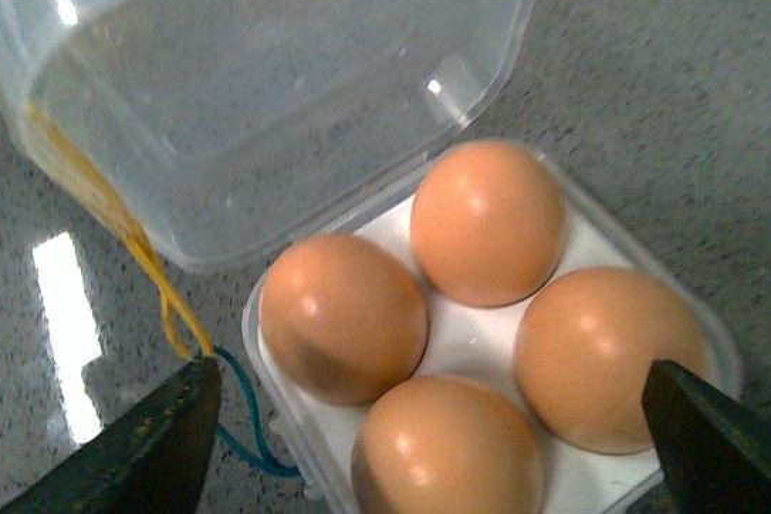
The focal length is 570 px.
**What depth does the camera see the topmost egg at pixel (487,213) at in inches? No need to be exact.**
around 5 in

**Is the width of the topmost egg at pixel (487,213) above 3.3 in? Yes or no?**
no

